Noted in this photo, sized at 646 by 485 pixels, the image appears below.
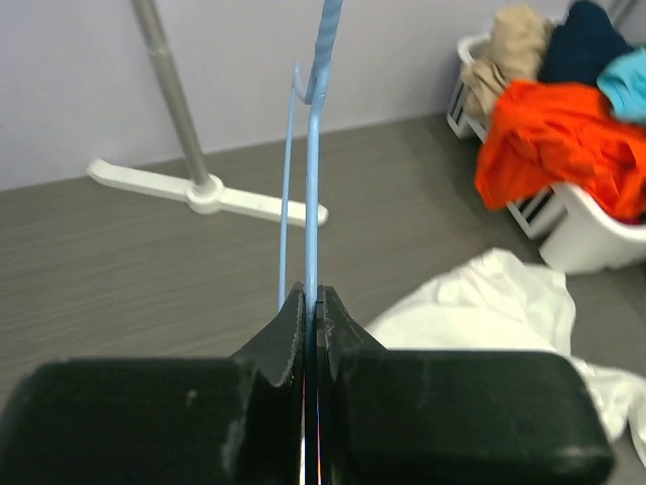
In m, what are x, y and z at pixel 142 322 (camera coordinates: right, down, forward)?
(-0.231, 0.100, 0.503)

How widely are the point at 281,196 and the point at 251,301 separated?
184 millimetres

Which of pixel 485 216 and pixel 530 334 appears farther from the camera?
pixel 485 216

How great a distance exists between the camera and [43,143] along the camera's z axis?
562 mm

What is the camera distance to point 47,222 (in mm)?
577

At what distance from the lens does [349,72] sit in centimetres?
63.0

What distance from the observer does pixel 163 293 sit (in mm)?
527

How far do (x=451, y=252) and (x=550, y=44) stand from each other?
29.8 cm

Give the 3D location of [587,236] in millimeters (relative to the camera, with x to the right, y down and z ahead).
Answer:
(324, -9, 481)

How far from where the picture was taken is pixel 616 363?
507 millimetres

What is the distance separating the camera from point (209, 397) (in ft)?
0.105

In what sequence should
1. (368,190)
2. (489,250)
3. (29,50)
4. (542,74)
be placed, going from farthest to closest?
1. (368,190)
2. (489,250)
3. (542,74)
4. (29,50)

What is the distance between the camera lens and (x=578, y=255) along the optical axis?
1.705 feet

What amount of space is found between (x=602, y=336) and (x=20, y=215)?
842 millimetres

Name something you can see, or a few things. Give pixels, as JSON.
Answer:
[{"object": "hanger", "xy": [312, 182]}]

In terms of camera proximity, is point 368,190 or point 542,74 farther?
point 368,190

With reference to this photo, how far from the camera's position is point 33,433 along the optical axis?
30 mm

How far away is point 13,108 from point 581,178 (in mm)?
711
